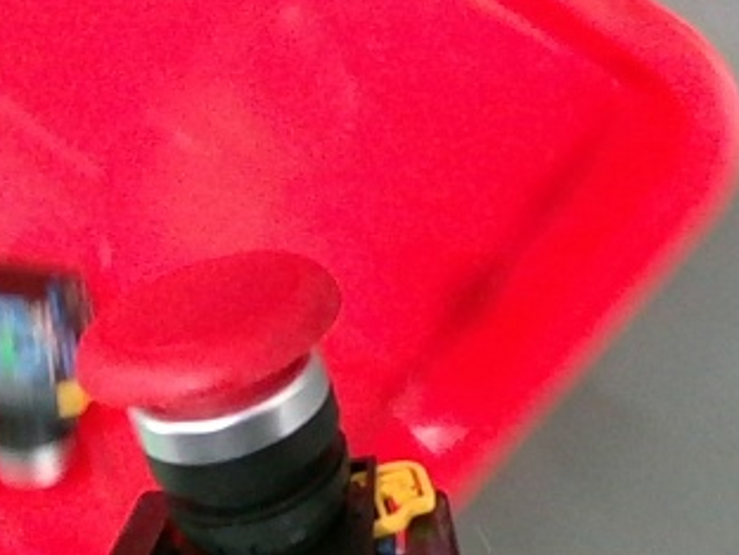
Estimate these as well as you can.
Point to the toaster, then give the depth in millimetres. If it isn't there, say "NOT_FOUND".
NOT_FOUND
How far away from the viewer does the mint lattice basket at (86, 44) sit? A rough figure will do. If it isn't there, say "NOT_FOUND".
NOT_FOUND
